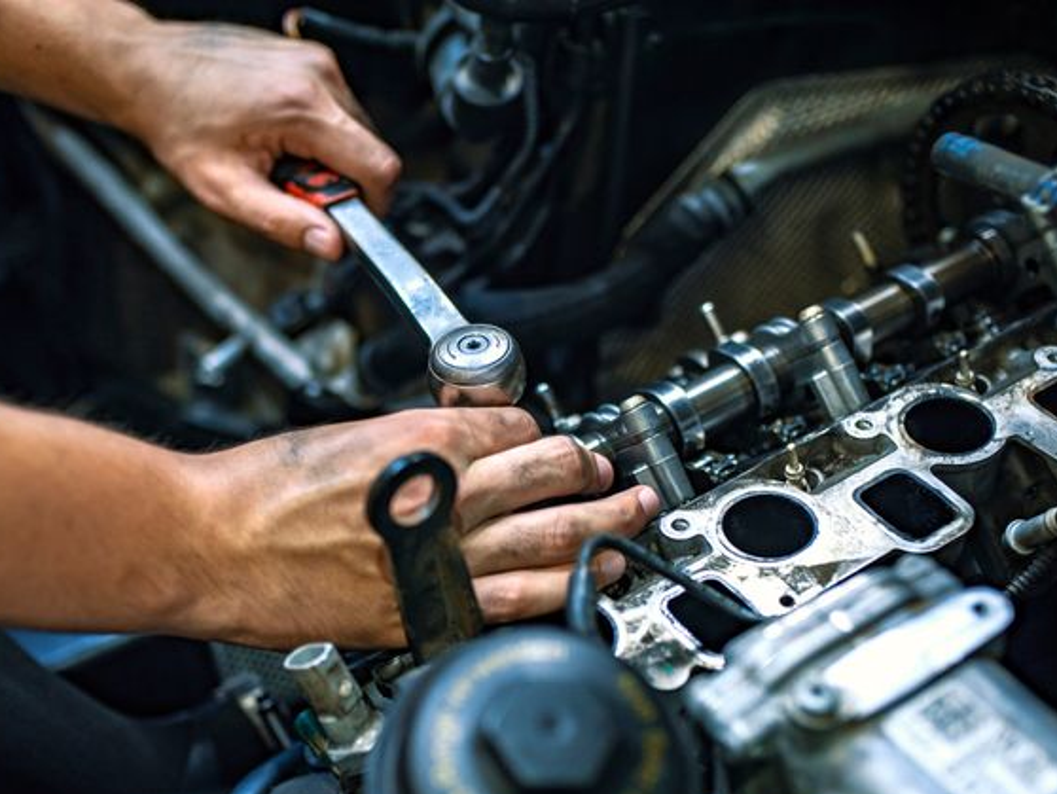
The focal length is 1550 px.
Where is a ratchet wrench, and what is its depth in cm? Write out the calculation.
Position in the image: (415, 296)
Opposite edges: (292, 158), (512, 404)
Size in pixels = √((512 - 292)² + (404 - 158)²) = 330 px
Actual size ≈ 12.8 cm
Distance = focal length · actual size / size in pixels = 1550 · 12.8 / 330 = 60.1 cm
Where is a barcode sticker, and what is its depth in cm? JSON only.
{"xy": [978, 757], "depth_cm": 42.5}
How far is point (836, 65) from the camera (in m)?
0.814
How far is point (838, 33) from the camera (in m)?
0.801
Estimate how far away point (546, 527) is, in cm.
55.4
